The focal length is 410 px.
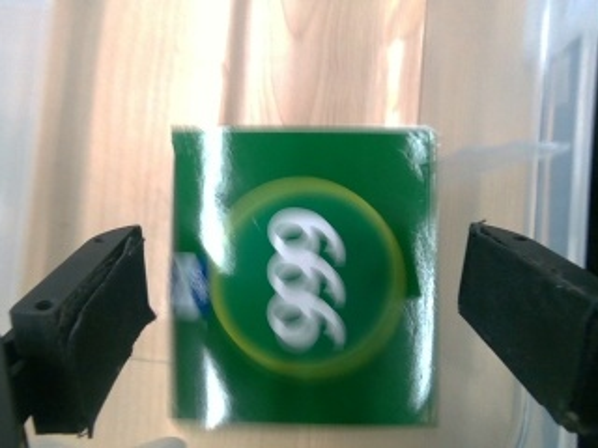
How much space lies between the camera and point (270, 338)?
0.112 metres

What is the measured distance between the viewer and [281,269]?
0.113 meters

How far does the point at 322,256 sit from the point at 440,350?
4.67 inches

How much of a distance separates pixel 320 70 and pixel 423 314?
0.137 metres

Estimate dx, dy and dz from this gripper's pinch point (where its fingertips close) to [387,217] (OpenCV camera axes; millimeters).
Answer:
(25, -9, 2)

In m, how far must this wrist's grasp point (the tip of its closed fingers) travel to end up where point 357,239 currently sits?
0.017

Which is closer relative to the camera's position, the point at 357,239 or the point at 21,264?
the point at 357,239

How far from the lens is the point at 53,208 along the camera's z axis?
0.195 meters

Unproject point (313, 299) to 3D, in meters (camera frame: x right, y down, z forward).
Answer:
(0.004, 0.021, 0.113)

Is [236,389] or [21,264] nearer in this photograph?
[236,389]

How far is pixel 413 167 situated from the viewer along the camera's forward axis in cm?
11.6

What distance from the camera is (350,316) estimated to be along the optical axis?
4.48 inches

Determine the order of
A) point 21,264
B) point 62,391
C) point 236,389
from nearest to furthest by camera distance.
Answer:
point 62,391
point 236,389
point 21,264

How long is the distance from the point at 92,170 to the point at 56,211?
1.10 inches

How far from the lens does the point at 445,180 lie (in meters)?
0.205

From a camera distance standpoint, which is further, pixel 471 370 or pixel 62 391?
pixel 471 370

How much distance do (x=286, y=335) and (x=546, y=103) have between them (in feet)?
0.607

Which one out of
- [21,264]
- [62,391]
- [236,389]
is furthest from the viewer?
[21,264]

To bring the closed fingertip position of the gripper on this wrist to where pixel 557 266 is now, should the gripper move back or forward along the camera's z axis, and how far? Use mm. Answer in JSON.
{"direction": "back", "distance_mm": 36}

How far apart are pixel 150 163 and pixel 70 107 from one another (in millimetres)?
52

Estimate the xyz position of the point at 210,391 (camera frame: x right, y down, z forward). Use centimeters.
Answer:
(-2.5, 4.7, 11.2)

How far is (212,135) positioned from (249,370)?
6.7cm

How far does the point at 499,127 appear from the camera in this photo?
0.208 m

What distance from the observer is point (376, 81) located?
0.203 m

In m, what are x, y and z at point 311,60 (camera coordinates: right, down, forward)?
(0.006, -0.081, 0.202)

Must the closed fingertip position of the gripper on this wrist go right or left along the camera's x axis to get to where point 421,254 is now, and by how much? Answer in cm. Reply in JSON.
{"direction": "right", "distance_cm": 3.4}

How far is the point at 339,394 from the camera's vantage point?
11.3cm
